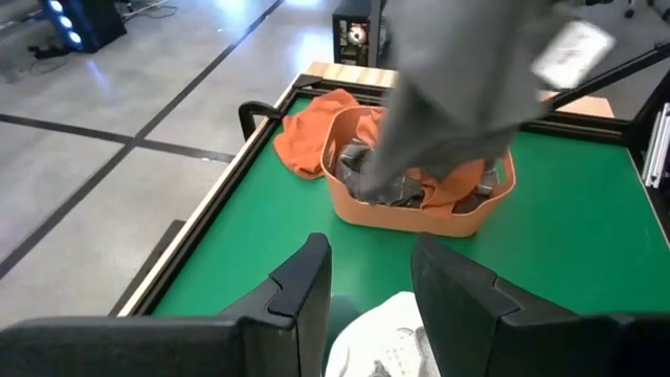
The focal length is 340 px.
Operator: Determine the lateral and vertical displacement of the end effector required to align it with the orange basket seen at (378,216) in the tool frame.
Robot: You'd move 5.1cm to the right and 15.9cm down.
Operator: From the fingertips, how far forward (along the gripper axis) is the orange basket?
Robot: Close to 38.7cm.
